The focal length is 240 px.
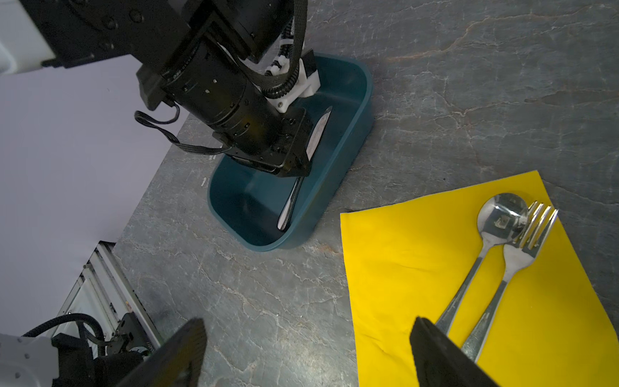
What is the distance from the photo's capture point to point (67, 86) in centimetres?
42.4

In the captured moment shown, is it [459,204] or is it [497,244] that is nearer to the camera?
[497,244]

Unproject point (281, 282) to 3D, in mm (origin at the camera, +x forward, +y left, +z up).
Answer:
(317, 36, -109)

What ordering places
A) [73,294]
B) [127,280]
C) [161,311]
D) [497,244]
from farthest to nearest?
[73,294], [127,280], [161,311], [497,244]

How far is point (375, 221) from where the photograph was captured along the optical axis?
0.28 m

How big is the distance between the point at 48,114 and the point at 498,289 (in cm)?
69.0

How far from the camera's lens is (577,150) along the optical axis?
226mm

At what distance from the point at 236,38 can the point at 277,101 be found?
0.246 feet

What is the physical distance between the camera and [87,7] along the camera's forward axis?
123mm

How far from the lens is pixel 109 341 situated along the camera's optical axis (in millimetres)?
401

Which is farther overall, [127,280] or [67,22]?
[127,280]

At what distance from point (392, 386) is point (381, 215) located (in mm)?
155

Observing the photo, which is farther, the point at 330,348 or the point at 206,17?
the point at 330,348

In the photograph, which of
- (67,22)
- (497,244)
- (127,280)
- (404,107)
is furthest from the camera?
(127,280)

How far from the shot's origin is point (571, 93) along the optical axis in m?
0.24

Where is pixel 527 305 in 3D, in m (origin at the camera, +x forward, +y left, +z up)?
(0.206, -0.184, -0.088)

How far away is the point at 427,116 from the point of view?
0.30 metres

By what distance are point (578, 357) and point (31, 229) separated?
796 mm

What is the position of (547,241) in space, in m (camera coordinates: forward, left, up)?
(0.214, -0.207, -0.039)

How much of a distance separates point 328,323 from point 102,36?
0.969 feet

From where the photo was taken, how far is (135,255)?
0.48 m

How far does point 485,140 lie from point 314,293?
0.25 metres

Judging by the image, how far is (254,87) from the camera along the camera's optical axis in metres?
0.22
